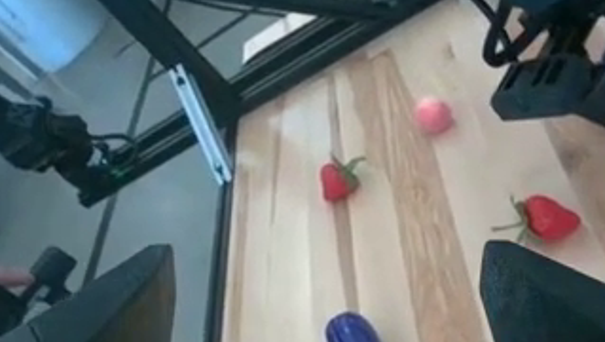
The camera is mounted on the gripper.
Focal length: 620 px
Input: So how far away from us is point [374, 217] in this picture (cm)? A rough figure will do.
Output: Around 54 cm
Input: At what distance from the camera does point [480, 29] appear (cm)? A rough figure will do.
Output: Around 61 cm
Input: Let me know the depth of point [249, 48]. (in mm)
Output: Around 860 mm
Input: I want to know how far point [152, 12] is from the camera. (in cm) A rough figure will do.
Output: Around 68 cm
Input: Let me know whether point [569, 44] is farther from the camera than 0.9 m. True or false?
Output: False
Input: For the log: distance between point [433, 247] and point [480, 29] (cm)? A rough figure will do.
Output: Around 25 cm
